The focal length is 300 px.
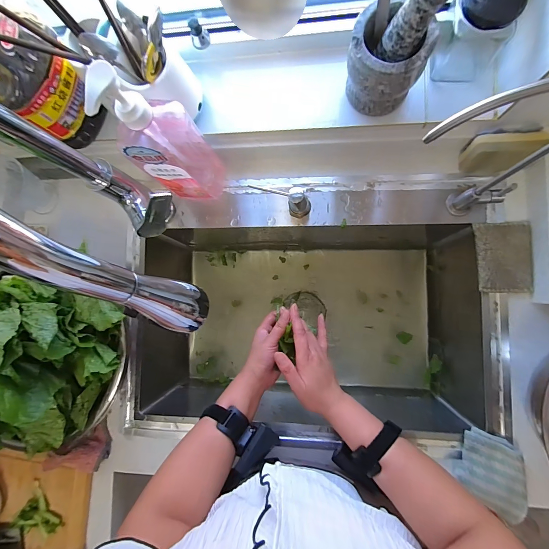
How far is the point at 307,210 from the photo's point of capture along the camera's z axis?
538 millimetres

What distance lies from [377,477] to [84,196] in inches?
27.18

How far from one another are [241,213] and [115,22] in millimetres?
309

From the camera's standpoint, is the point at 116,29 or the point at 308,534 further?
the point at 116,29

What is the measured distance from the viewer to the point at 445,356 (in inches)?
24.85

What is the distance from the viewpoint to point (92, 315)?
42.7 centimetres

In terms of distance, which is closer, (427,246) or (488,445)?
(488,445)

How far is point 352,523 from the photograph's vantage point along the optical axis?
0.860 ft

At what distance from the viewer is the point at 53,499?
0.546 metres

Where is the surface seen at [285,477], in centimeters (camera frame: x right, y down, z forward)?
(1.2, 23.4, 34.1)

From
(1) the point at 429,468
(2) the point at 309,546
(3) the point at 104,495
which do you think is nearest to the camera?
(2) the point at 309,546

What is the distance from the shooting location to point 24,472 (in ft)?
1.814

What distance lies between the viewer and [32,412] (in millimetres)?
371

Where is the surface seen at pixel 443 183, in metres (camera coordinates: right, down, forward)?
(0.303, -0.163, 0.532)

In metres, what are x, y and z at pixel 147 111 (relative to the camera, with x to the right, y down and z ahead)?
(-0.146, -0.188, 0.341)

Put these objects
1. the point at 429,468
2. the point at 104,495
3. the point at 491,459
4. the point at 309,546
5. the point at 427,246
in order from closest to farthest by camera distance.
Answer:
the point at 309,546 < the point at 429,468 < the point at 491,459 < the point at 104,495 < the point at 427,246

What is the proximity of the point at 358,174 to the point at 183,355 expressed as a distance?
1.963 ft

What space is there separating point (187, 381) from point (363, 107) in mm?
686

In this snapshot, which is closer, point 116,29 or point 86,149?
point 116,29

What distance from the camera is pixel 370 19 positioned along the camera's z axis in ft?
1.273

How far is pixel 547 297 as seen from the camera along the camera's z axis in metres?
0.458

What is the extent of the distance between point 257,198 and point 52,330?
378 millimetres

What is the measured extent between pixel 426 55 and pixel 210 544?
0.569m
